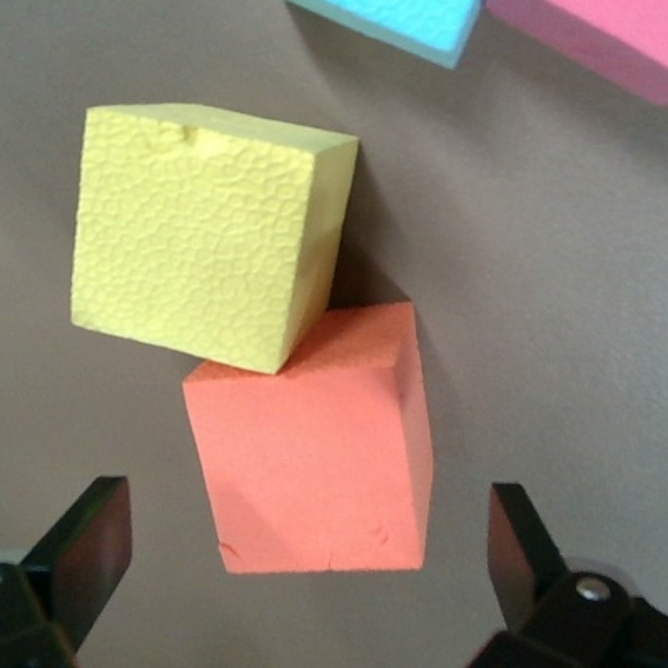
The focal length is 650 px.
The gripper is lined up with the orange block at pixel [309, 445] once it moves 0.001 metres to the left and 0.015 metres up.
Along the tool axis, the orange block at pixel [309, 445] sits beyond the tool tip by 0.013 metres.
